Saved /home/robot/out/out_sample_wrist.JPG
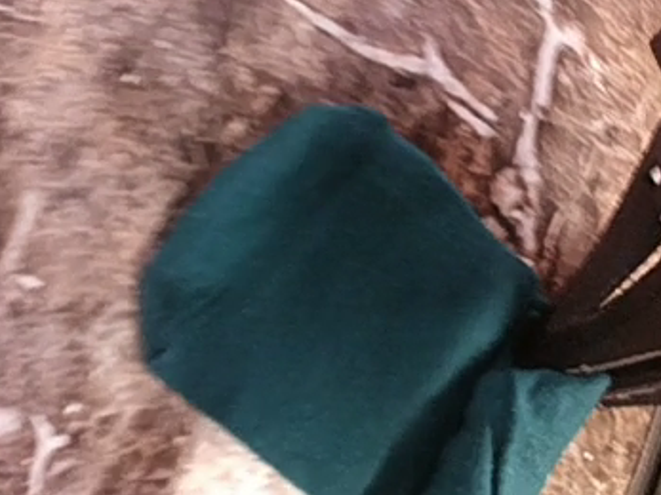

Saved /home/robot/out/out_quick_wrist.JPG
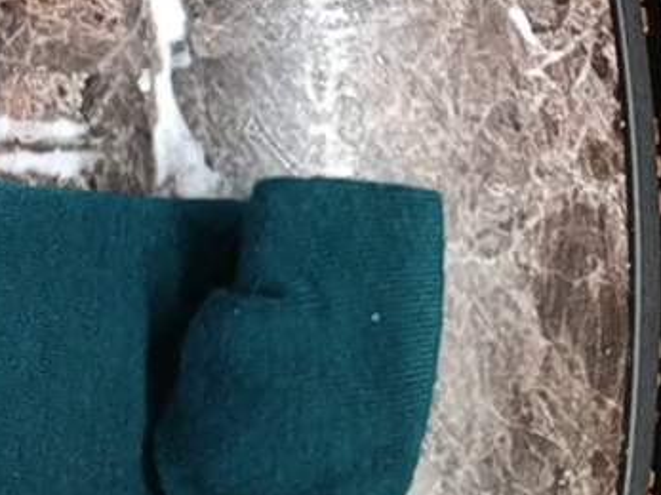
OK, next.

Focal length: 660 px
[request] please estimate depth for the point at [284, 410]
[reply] Close to 79 mm.
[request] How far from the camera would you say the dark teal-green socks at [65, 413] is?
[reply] Estimated at 87 mm.
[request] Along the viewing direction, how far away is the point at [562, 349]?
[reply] Estimated at 127 mm.
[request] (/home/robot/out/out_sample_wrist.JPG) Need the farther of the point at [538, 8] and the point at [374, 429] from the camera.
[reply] My answer is the point at [538, 8].
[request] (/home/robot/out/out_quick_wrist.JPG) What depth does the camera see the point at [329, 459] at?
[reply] Roughly 80 mm.
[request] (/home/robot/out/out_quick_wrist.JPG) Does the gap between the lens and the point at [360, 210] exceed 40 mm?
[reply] yes
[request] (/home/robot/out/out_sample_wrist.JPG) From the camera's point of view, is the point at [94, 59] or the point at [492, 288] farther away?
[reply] The farther one is the point at [492, 288].
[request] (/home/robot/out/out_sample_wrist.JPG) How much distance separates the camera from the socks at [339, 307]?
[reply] The camera is 153 mm from the socks at [339, 307].
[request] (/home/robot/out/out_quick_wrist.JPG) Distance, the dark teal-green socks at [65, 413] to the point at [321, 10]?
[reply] They're about 79 mm apart.
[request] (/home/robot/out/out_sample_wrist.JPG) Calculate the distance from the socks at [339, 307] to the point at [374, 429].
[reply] Estimated: 31 mm.
